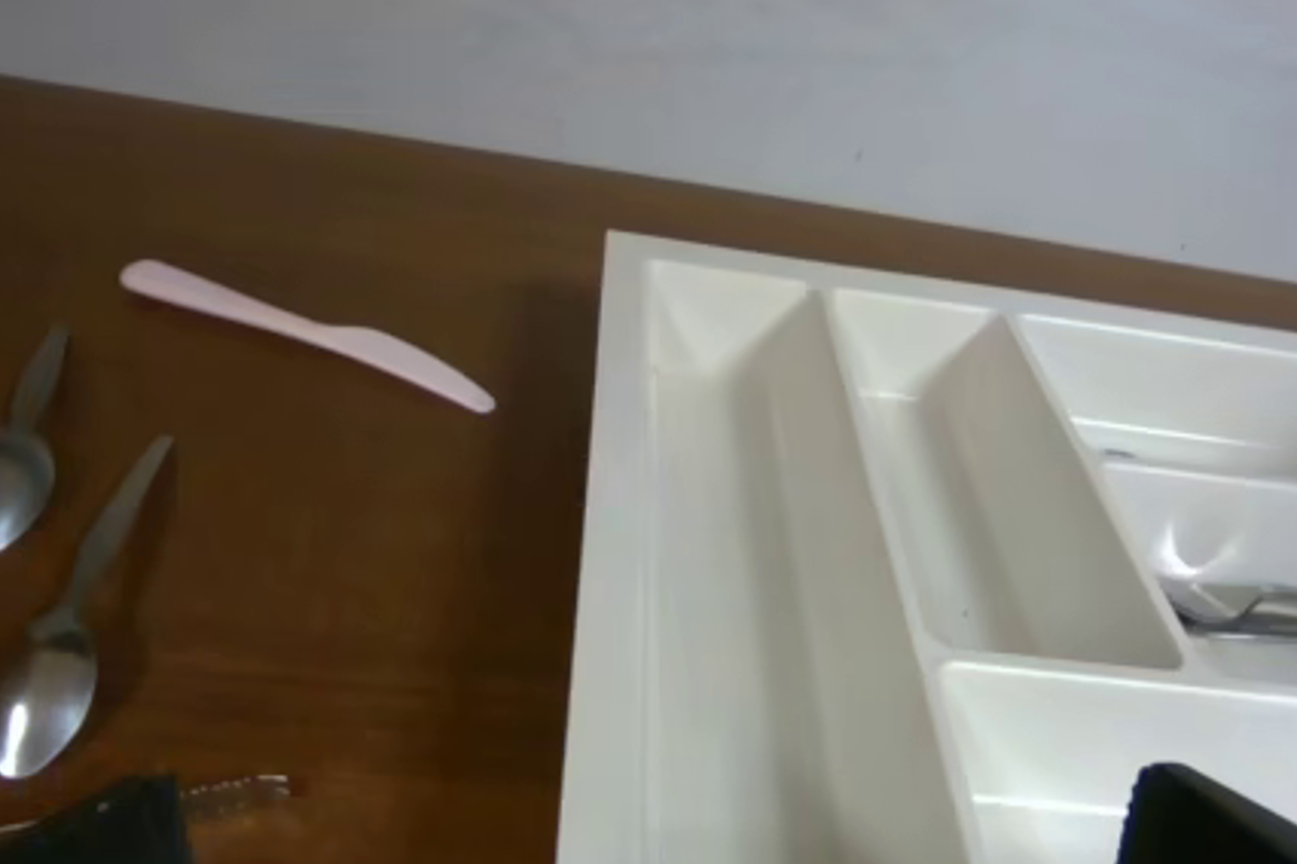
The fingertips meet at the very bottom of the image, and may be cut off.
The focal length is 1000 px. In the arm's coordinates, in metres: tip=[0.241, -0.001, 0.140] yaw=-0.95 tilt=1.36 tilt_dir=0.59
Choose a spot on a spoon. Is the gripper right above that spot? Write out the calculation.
Spoon: at (32, 709)
Where the gripper would land: below the image
Gap right in the image ≈ -0.138 m
Gap up in the image ≈ 0.104 m
Image right, in the arm's axes = (cos(yaw), sin(yaw)) = (cos(-0.95), sin(-0.95)) = (0.582, -0.813)
Image up, in the arm's axes = (-sin(yaw), cos(yaw)) = (0.813, 0.582)
Move = gap right * image right + gap up * image up = -0.138 * (0.582, -0.813) + 0.104 * (0.813, 0.582) = (0.004, 0.173) m
Target = tip + move = (0.241, -0.001) + (0.004, 0.173) = (0.245, 0.172) m
Length of the move = sqrt(0.004^2 + 0.173^2) = 0.173 m
Lined up (within 0.02 m)? 0.173 >= 0.02, so no
